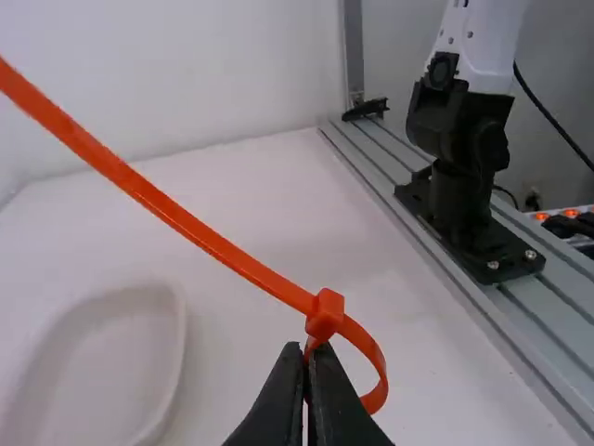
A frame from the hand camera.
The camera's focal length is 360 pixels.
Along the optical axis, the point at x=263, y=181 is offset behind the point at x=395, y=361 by 13.6 inches.
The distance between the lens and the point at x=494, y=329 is 12.8 inches.
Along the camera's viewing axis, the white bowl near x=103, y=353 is 14.3 inches out.
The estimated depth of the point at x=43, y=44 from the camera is 27.6 inches.
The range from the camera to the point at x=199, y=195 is 25.6 inches.
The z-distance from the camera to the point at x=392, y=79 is 33.6 inches.
